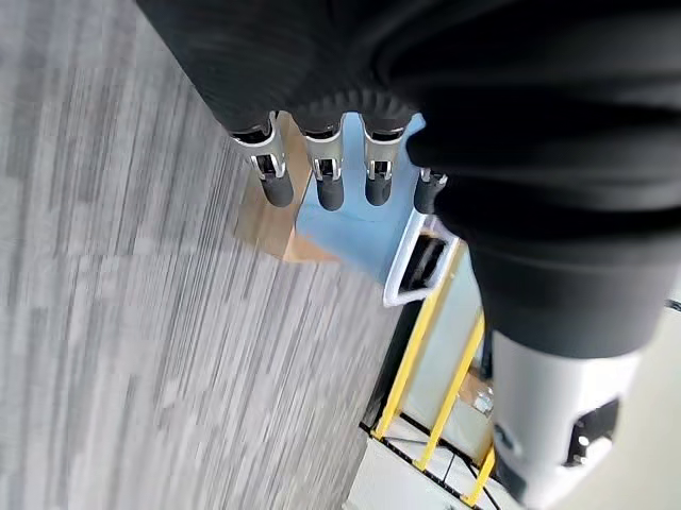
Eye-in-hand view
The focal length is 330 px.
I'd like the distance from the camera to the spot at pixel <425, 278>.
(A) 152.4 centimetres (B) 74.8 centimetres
B

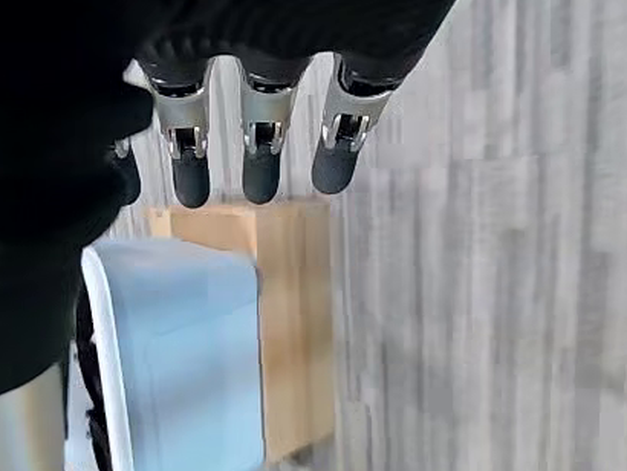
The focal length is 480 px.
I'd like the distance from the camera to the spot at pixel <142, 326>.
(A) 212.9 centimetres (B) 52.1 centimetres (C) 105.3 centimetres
B

